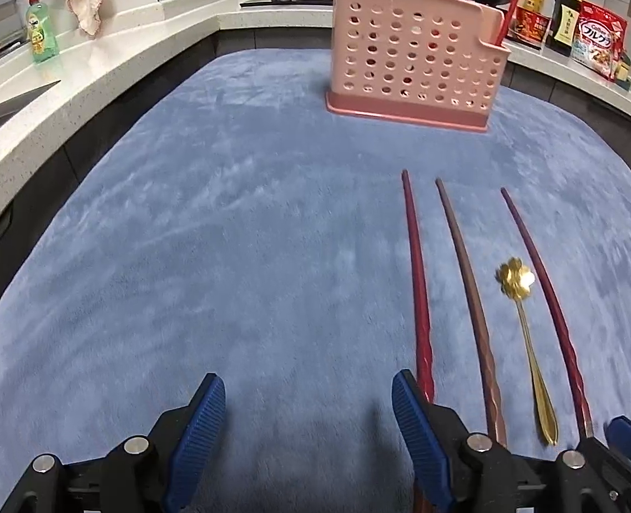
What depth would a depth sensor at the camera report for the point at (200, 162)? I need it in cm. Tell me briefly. It's roughly 26.6 cm from the lens.
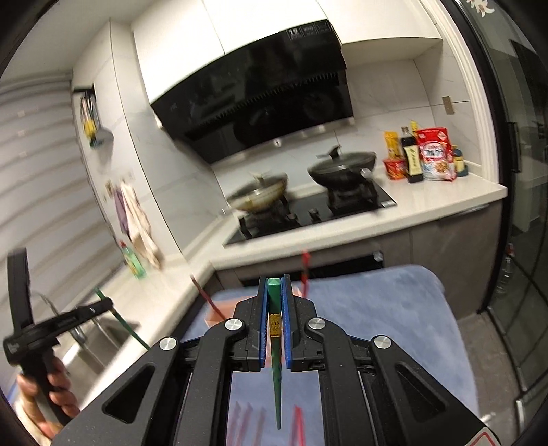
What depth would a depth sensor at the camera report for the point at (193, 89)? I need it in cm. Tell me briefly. It's roughly 74.1 cm from the lens.
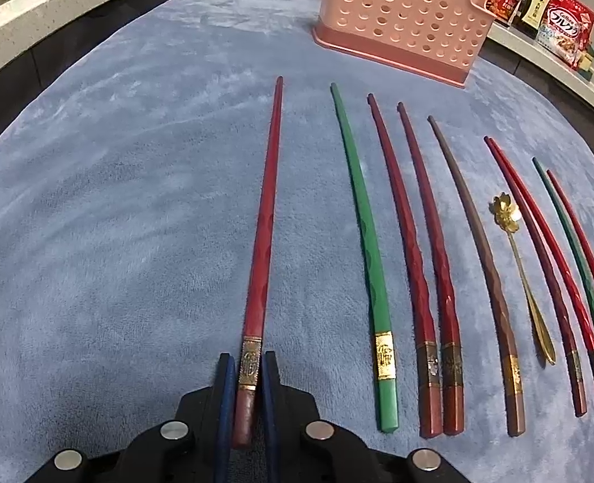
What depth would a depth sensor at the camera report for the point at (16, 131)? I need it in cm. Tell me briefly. It's roughly 17.1 cm from the lens.
